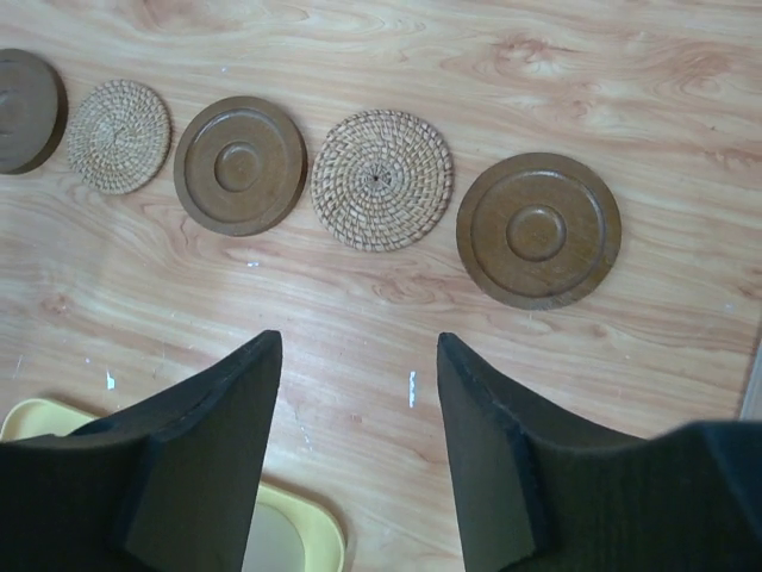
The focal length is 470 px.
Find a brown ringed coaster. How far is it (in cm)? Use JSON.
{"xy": [538, 215], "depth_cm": 32.0}
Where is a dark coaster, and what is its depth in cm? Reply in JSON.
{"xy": [32, 94], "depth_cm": 40.2}
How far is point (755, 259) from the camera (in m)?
0.301
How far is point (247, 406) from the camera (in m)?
0.110
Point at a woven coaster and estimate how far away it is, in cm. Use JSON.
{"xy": [382, 173], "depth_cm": 34.5}
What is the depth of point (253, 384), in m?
0.116
